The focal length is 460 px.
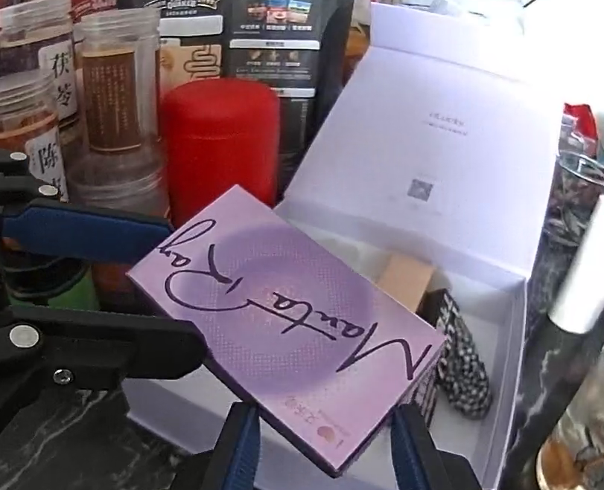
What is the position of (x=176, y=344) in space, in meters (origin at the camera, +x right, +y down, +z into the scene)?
(-0.032, 0.025, 0.111)

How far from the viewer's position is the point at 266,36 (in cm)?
41.5

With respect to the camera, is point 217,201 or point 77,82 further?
point 77,82

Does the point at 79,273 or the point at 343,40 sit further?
the point at 343,40

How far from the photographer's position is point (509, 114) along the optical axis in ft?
1.338

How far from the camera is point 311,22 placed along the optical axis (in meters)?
0.408

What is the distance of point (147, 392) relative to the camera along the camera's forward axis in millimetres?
245

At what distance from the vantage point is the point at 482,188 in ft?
1.231

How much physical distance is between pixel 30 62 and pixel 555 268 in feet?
1.763

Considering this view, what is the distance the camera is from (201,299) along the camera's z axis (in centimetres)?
13.2

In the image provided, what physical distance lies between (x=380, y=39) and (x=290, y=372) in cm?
45.4

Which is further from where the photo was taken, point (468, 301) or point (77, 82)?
point (468, 301)

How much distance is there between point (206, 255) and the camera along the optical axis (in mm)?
141

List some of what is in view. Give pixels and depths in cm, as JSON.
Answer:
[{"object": "red canister", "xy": [220, 143], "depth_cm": 34.4}, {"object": "open white gift box", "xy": [432, 172], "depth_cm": 39.1}, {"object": "black Quaker bag", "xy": [246, 24], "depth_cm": 40.7}, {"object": "black polka-dot pouch", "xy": [465, 360], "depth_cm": 29.4}]

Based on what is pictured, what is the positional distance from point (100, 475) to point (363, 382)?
21.1cm

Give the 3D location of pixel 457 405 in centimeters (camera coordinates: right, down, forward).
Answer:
(10.5, 10.7, 28.2)

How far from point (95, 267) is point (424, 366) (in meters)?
0.293

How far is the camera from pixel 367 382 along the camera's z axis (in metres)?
0.114
